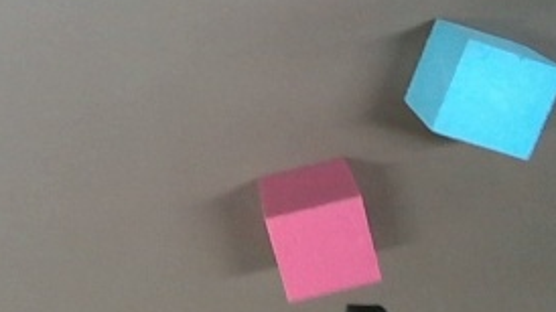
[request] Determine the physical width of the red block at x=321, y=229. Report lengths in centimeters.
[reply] 6.0 centimeters
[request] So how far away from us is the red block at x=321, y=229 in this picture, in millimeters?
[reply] 481 millimeters
